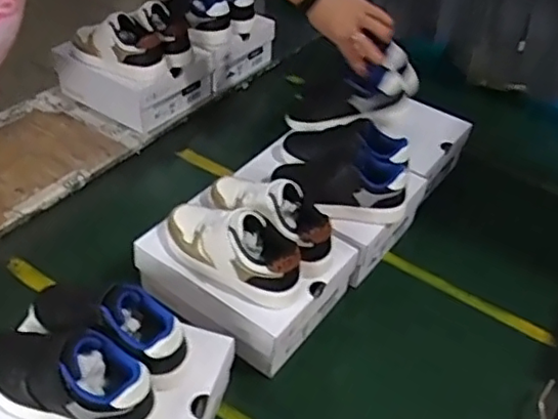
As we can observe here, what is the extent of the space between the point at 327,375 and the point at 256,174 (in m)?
0.334

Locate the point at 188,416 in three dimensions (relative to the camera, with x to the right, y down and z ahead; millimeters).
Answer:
(-93, 213, 650)

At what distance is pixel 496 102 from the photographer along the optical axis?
134.1 cm

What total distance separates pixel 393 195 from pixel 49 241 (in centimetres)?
54.4

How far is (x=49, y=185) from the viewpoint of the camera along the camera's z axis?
0.990 m

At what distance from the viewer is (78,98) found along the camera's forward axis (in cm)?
116.6

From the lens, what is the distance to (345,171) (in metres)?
0.870

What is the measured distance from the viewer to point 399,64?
103.0 cm

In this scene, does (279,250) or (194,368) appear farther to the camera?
(279,250)

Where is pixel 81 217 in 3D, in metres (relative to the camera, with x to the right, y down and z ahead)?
(-0.334, 0.014, 1.054)

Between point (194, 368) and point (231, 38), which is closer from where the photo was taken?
point (194, 368)

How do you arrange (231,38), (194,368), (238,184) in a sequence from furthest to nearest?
(231,38), (238,184), (194,368)

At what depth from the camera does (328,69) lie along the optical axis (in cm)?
141.4

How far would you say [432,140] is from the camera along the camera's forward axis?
3.469 feet

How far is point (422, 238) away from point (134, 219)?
52.2 centimetres

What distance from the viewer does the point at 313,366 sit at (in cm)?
83.0

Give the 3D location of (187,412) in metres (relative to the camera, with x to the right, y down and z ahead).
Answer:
(-0.094, 0.209, 0.652)

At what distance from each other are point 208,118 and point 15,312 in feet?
1.740

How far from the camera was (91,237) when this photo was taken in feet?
3.541

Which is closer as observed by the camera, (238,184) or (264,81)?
(238,184)

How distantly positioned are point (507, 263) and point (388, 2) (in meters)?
0.866

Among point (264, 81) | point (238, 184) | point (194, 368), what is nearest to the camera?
point (194, 368)

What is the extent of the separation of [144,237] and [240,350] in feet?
0.636
